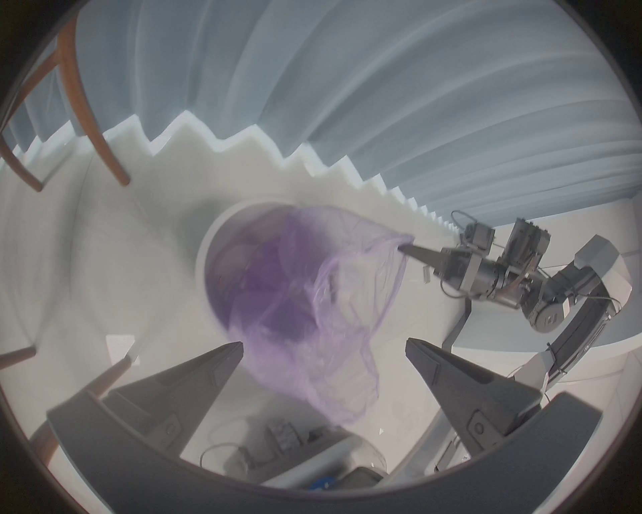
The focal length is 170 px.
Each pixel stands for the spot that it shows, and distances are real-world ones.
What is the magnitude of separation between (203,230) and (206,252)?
0.833 ft

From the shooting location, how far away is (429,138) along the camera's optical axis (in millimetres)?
426

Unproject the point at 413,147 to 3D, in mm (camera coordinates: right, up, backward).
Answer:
(316, 374, -483)

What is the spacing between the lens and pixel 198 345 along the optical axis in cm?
33.9

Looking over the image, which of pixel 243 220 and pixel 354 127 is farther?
pixel 354 127

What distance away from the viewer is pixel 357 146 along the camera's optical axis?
0.48 metres

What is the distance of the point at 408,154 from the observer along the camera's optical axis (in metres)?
0.51

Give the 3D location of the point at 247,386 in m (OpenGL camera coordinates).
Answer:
(-0.202, -0.353, -0.387)

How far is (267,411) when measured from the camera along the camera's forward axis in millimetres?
400

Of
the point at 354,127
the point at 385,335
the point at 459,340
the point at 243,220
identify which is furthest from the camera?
the point at 459,340

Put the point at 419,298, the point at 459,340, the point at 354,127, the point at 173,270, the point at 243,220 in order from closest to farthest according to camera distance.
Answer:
the point at 243,220 → the point at 173,270 → the point at 354,127 → the point at 419,298 → the point at 459,340

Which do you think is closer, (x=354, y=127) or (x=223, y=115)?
(x=223, y=115)

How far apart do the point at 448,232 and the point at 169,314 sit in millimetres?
2082

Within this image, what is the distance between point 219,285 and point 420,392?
1469 millimetres

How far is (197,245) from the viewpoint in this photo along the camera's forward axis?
368mm

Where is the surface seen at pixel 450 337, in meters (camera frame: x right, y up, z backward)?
(1.205, -0.738, -1.281)

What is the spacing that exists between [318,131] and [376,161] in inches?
9.93

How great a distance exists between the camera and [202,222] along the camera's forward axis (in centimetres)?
38.0

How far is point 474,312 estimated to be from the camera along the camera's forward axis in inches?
66.84

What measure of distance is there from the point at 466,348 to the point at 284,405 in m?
1.46

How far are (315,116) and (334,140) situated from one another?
13.8 cm

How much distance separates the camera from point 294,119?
372mm

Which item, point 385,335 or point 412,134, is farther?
point 385,335
